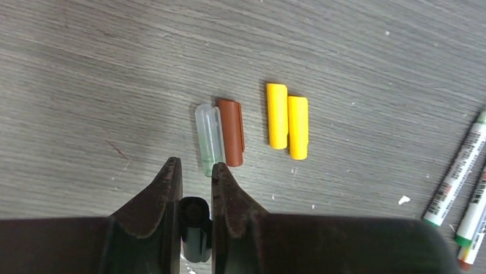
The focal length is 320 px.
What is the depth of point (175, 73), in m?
0.18
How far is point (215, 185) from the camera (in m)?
0.11
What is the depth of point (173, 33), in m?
0.18
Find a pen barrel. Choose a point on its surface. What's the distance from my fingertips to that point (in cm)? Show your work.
Where the fingertips would meet: pixel (194, 168), depth ≈ 14.9 cm
Pen barrel: pixel (276, 89), depth ≈ 19.2 cm
Forward = object depth - fingertip depth = 19.2 - 14.9 = 4.3 cm
Right of the fingertips ≈ 4.9 cm
Down from the fingertips ≈ -4.2 cm
Distance = √(forward² + right² + down²) = √(4.3² + 4.9² + (-4.2)²) = 7.8 cm
